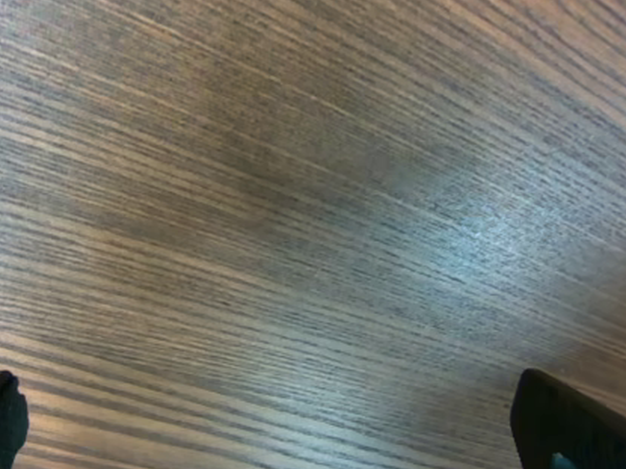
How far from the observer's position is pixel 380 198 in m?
0.135

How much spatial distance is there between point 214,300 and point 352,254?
4.0 cm

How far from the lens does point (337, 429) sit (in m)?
0.165

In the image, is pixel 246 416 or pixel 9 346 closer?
pixel 9 346

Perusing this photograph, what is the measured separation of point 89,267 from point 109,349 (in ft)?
0.083

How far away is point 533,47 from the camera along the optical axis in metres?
0.130

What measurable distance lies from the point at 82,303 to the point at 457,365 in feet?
0.393

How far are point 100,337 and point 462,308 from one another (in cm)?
10.8

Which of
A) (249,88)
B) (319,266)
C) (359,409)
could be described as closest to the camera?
(249,88)

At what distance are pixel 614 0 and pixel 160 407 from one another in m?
0.166

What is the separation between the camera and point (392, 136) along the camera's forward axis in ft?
0.422

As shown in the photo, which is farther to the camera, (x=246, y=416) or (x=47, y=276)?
(x=246, y=416)

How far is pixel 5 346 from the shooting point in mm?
120

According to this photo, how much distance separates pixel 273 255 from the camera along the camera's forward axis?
0.132 metres

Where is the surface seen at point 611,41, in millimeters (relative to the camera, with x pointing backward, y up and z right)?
(-136, 52, 80)

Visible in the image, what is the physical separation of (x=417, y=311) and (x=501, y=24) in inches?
3.26

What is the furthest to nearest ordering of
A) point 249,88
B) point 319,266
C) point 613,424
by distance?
1. point 319,266
2. point 249,88
3. point 613,424

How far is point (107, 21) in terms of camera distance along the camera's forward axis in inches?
3.90

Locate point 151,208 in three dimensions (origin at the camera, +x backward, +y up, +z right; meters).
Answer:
(-0.118, 0.006, -0.040)

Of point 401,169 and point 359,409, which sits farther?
point 359,409

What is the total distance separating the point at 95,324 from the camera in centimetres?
12.5

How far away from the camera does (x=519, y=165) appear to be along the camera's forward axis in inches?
5.65

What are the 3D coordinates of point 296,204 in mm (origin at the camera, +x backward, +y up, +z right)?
(-128, 8, -5)
